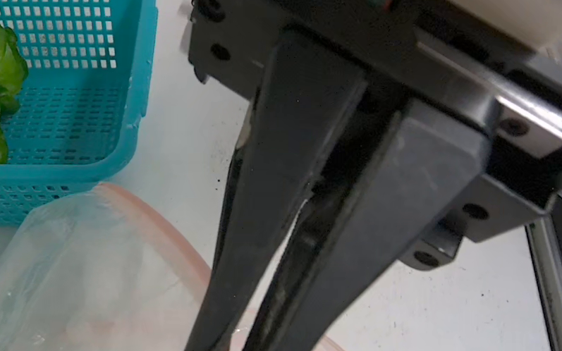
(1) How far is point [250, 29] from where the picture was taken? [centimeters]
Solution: It's about 11.5 centimeters away.
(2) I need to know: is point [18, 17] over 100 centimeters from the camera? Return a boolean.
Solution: false
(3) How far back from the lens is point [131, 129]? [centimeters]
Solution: Roughly 33.1 centimeters.
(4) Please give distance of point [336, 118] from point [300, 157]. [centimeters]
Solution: 1.1 centimeters or so.
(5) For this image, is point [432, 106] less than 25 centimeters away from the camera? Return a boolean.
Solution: true
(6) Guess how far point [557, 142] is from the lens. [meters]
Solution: Maybe 0.120 meters.
